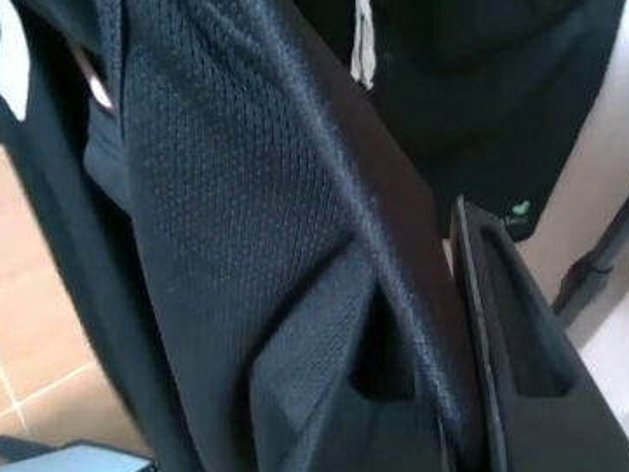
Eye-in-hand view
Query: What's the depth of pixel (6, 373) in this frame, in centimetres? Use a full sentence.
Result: The depth of pixel (6, 373) is 118.5 cm.
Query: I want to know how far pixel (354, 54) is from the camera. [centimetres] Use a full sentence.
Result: The scene depth at pixel (354, 54) is 45.3 cm.
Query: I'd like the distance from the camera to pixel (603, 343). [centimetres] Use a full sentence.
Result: Seen from the camera, pixel (603, 343) lies at a depth of 73.2 cm.
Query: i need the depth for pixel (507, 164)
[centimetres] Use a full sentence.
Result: The z-distance from the camera to pixel (507, 164) is 62.2 cm.
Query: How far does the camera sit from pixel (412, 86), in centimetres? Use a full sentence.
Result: The distance between the lens and pixel (412, 86) is 54.6 cm.
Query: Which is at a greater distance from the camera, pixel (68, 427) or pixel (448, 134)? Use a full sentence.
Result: Of pixel (68, 427) and pixel (448, 134), the one with the larger depth is pixel (68, 427).
